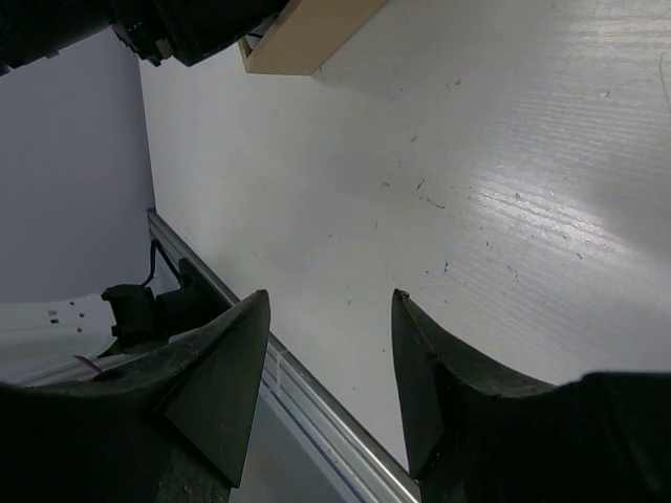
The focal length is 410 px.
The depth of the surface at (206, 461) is 8.3 cm.
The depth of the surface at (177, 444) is 6.9 cm.
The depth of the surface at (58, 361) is 75.0 cm.
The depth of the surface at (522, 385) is 6.6 cm.
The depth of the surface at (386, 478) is 34.1 cm.
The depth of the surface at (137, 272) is 83.6 cm.
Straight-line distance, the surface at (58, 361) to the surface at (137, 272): 20.8 cm.
